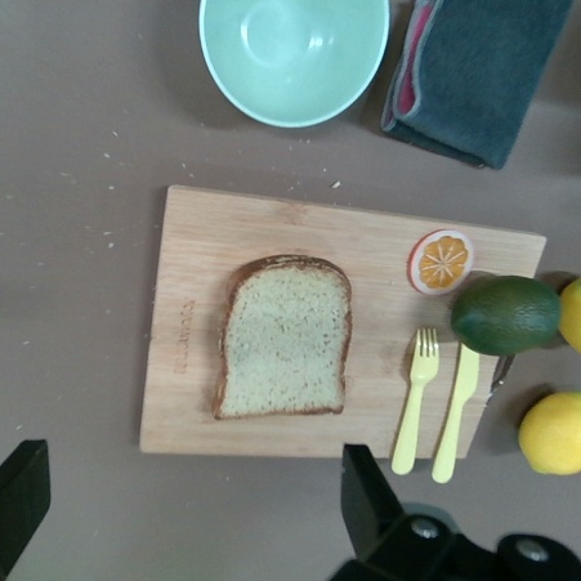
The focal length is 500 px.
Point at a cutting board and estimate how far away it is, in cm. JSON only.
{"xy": [217, 232], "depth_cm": 38.6}
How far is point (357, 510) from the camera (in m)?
0.129
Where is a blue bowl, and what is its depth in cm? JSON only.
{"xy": [294, 32], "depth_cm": 34.7}
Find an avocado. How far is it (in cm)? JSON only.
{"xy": [505, 316], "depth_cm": 38.0}
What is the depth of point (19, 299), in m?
0.393
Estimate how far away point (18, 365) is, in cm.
41.1
